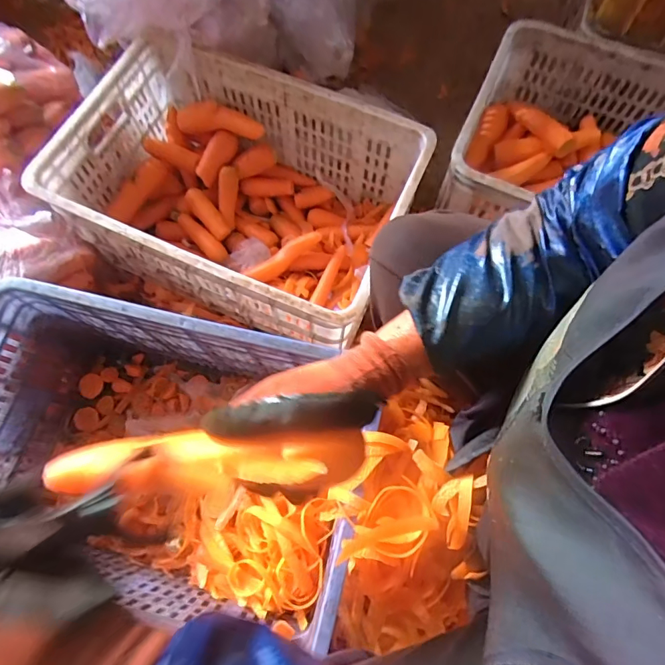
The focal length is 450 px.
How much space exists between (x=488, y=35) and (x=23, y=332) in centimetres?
139.9

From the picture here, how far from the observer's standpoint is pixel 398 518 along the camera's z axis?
19.25 inches

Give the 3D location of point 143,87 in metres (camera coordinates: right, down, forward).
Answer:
(-0.338, -0.439, 0.801)

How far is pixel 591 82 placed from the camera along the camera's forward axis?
0.84 meters

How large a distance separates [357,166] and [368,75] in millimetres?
449

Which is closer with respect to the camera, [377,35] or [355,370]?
[355,370]

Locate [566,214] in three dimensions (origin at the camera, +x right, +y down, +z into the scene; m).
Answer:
(0.166, -0.084, 0.317)

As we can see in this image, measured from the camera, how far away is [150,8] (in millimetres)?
701

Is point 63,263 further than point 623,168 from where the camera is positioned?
Yes

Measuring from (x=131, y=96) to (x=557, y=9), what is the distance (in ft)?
4.05

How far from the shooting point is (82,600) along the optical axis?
0.771 ft

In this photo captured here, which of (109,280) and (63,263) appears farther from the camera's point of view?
(109,280)

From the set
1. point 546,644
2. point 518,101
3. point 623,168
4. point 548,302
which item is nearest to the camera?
point 546,644

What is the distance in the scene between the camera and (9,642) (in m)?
0.21

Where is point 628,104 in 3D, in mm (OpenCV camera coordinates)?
(564, -434, 852)

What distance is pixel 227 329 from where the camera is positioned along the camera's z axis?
0.56 metres

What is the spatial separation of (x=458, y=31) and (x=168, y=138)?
922 mm

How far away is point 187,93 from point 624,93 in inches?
32.34

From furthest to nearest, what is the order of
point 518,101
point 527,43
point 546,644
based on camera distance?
point 518,101 > point 527,43 > point 546,644

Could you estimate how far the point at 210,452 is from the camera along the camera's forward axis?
0.30 metres

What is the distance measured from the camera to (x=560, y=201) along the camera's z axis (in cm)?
32.3

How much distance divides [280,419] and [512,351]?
0.18 meters

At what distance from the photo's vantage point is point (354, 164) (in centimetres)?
84.4
